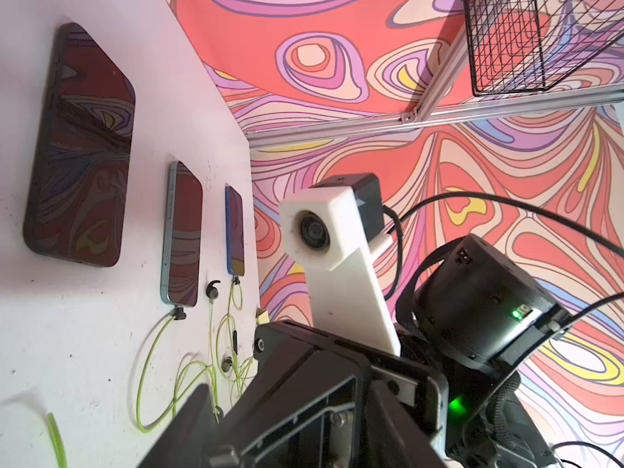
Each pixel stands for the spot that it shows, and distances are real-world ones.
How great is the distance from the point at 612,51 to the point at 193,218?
0.903m

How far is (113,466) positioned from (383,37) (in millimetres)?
641

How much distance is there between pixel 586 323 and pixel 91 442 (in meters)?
0.957

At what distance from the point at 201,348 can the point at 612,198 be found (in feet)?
3.180

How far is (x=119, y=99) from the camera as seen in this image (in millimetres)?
236

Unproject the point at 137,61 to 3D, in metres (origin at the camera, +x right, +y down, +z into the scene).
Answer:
(-0.168, -0.155, 0.280)

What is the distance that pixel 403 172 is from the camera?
814 mm

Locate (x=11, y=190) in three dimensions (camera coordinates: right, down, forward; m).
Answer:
(-0.158, -0.021, 0.149)

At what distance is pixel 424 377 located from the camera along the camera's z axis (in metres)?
0.145

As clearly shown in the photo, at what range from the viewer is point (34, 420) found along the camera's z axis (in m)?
0.152

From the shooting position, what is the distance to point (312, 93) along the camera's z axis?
26.57 inches

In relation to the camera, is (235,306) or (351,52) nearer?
(235,306)

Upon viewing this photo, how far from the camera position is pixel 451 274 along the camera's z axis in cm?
20.4

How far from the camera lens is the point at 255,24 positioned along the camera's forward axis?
0.469 metres

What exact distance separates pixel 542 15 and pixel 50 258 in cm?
74.1

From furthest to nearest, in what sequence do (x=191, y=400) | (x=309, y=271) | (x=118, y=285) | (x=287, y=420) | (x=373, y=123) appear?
(x=373, y=123)
(x=118, y=285)
(x=309, y=271)
(x=287, y=420)
(x=191, y=400)

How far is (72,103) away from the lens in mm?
189

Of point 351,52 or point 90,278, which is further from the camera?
point 351,52

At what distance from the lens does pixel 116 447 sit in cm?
21.1

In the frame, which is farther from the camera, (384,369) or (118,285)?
(118,285)

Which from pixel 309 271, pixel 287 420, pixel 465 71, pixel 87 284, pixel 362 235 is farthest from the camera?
pixel 465 71

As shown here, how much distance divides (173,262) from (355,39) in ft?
1.552

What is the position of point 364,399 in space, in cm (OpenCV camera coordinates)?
(2.2, 6.7, 13.7)
